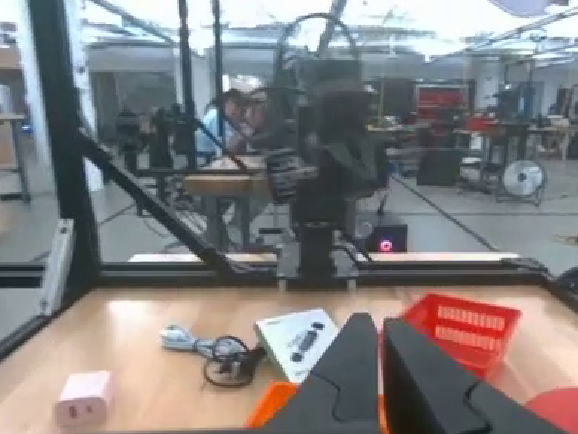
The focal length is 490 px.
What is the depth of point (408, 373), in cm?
8.0
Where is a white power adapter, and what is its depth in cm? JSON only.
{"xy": [81, 410], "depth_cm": 42.5}
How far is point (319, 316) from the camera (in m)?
0.580
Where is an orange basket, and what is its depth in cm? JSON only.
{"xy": [465, 325], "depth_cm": 57.7}
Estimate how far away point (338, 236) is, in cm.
77.1
